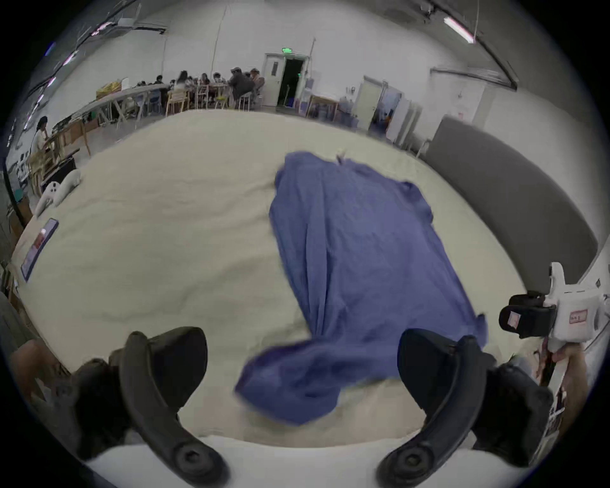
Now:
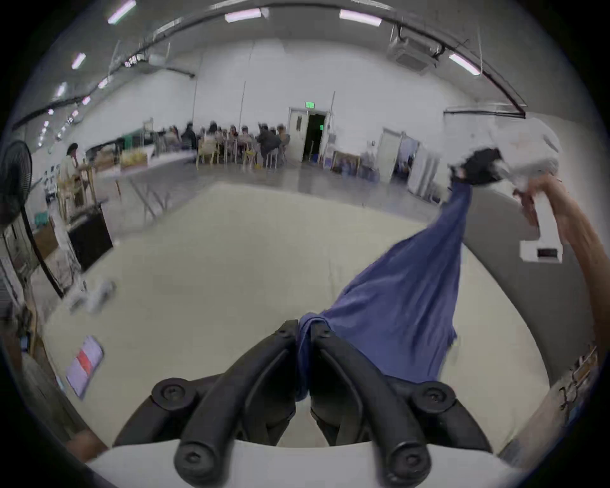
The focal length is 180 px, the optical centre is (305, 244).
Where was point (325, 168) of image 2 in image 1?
[300, 112]
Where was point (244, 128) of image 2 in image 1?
[216, 74]
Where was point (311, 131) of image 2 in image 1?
[287, 77]
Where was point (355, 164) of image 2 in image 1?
[332, 109]
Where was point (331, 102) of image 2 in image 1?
[311, 48]
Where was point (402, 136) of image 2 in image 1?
[383, 86]
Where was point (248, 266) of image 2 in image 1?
[209, 143]
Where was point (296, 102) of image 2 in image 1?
[272, 48]
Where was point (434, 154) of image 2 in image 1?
[416, 105]
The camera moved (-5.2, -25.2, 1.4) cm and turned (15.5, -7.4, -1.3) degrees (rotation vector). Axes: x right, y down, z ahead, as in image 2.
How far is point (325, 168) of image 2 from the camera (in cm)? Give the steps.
Same point in image 1: (300, 112)
Lens distortion: too large to triangulate
Depth by eye ≈ 638.8 cm
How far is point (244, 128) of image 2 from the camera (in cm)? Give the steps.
Same point in image 1: (216, 74)
Lens distortion: too large to triangulate
Depth by eye ≈ 513.7 cm
